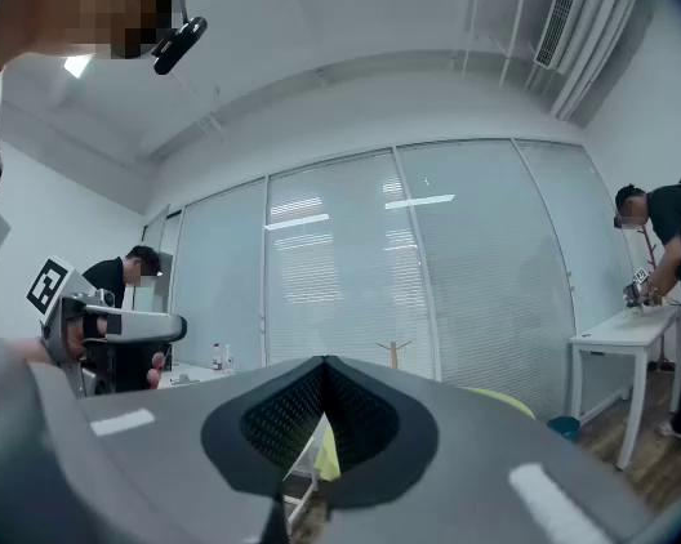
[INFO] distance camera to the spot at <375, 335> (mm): 1138
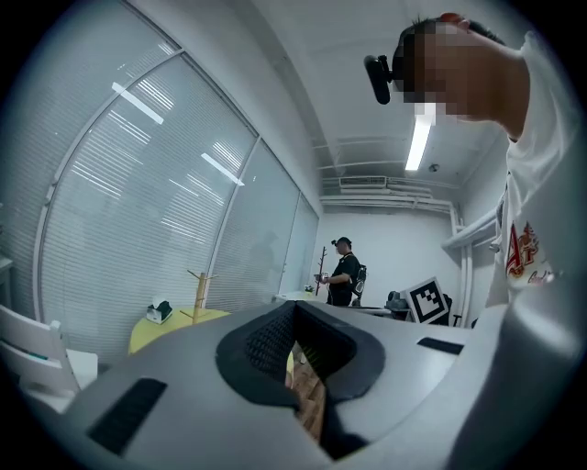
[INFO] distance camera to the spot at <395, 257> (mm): 2385
